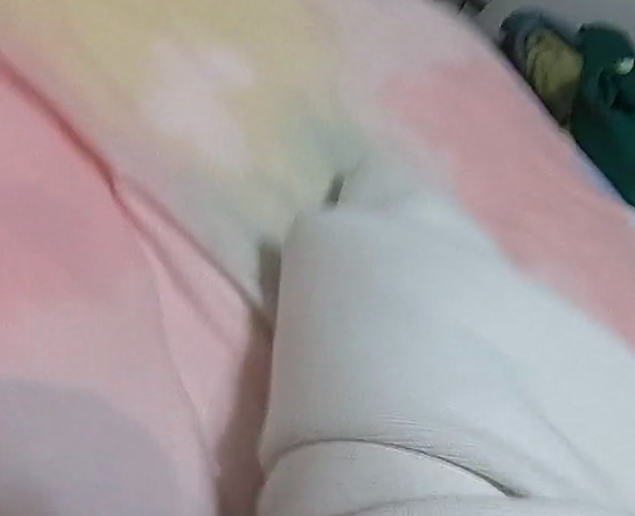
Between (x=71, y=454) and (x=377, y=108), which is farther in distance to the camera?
(x=377, y=108)

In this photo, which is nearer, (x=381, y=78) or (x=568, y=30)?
(x=381, y=78)

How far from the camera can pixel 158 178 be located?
24.1 cm

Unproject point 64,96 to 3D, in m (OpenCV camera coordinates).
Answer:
(-0.099, -0.066, 0.237)

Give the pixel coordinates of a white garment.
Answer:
(433, 403)

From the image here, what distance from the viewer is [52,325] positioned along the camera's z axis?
7.18 inches

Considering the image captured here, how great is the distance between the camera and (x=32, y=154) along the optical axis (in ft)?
0.698

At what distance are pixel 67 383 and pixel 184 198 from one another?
3.58 inches

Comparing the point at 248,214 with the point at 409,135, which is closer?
the point at 248,214

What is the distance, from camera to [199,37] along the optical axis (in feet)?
1.020

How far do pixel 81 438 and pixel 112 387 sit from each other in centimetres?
2.0

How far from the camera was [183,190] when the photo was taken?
247mm

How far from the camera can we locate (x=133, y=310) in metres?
0.204

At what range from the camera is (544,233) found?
46.2 centimetres

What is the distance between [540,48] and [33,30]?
1.380 m

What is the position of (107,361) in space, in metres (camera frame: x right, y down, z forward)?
(-0.064, 0.028, 0.188)

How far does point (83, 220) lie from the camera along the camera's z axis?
211 millimetres

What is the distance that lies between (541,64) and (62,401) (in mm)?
1434
